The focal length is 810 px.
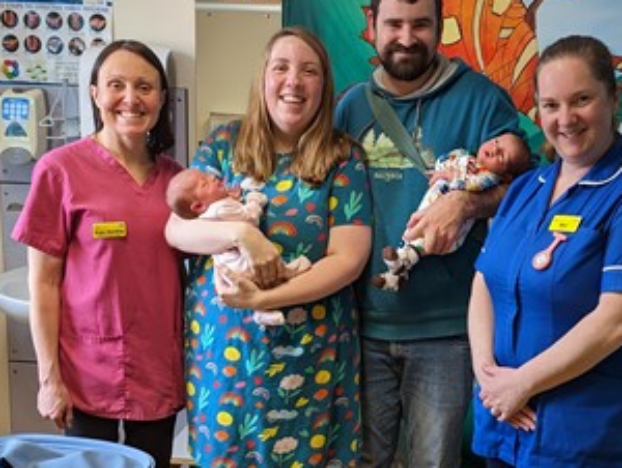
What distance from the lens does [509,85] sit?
2704 mm

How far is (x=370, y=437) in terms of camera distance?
2.01 m

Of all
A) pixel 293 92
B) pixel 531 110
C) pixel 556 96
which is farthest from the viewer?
pixel 531 110

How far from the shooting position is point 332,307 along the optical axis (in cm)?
183

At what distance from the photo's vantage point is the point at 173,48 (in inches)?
110

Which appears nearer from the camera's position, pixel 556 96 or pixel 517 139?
pixel 556 96

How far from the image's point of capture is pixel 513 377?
1514 mm

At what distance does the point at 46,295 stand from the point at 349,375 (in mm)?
723

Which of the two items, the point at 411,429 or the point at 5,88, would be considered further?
the point at 5,88

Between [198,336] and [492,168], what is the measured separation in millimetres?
764

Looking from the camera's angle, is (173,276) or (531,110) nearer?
(173,276)

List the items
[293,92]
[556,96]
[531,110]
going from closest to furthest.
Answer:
1. [556,96]
2. [293,92]
3. [531,110]

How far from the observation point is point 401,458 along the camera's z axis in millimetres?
2144

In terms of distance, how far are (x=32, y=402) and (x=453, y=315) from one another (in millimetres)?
1775

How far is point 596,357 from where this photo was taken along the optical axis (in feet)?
4.66

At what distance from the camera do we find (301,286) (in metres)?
1.72

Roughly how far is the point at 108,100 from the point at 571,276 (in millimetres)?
1081

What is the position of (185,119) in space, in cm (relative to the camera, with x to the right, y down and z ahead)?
(-42, -38, 280)

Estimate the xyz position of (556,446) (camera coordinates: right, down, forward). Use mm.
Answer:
(463, 400, 1477)

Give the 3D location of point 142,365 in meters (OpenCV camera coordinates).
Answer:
(-0.40, 0.31, 1.90)

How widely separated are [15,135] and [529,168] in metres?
1.77

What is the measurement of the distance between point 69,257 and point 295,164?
22.3 inches

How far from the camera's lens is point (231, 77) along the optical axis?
2.74 meters
